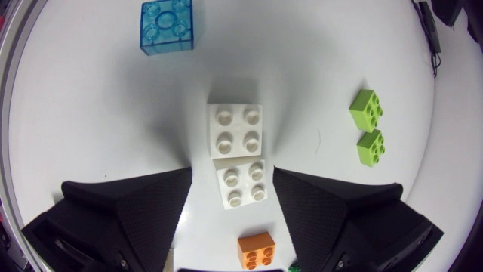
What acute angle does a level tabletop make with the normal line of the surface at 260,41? 90°
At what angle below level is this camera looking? 69°
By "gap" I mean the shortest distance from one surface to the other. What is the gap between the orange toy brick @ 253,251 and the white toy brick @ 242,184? 54 mm
